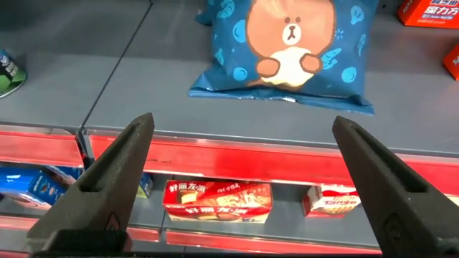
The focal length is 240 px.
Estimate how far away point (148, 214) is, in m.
0.602
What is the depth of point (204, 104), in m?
0.279
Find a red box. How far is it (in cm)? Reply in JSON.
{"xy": [198, 201], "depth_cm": 52.3}
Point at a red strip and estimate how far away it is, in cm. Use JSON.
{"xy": [181, 239], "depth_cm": 60.0}
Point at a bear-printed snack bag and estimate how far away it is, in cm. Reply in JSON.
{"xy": [290, 43], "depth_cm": 22.6}
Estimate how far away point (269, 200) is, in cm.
53.0
